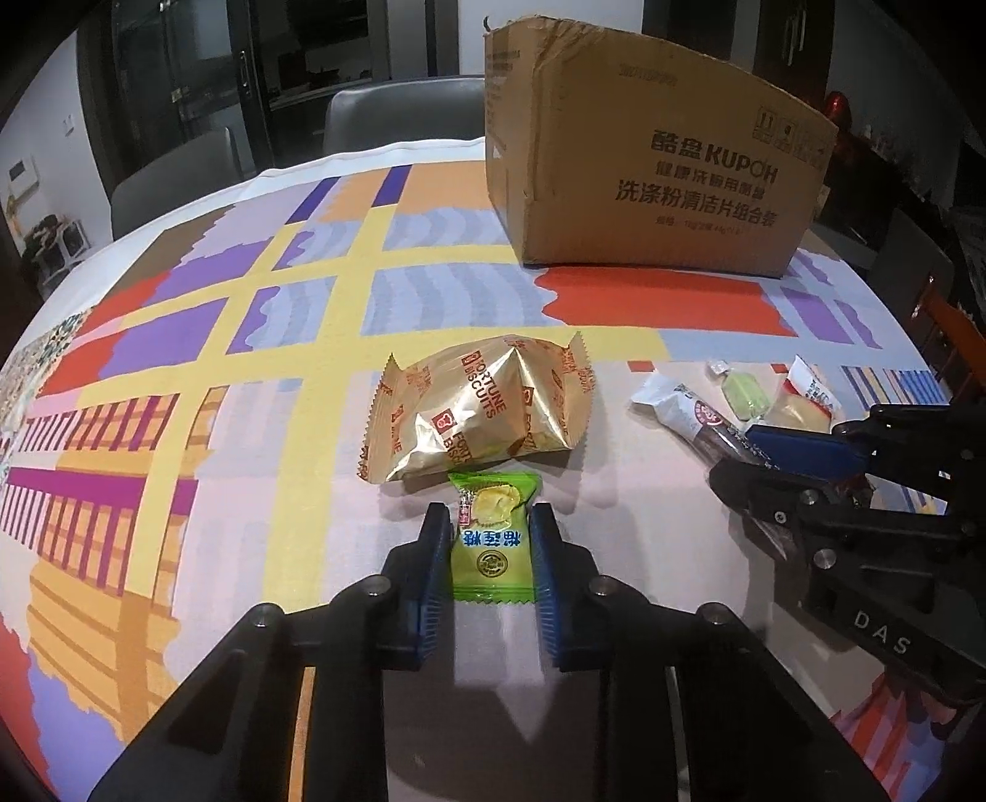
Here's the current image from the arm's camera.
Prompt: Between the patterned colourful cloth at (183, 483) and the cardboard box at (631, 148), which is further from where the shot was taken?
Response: the cardboard box

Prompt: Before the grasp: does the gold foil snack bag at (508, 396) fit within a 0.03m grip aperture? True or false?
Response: false

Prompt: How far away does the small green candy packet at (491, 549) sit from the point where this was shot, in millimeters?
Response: around 117mm

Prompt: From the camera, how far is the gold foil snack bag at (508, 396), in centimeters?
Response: around 11.7cm

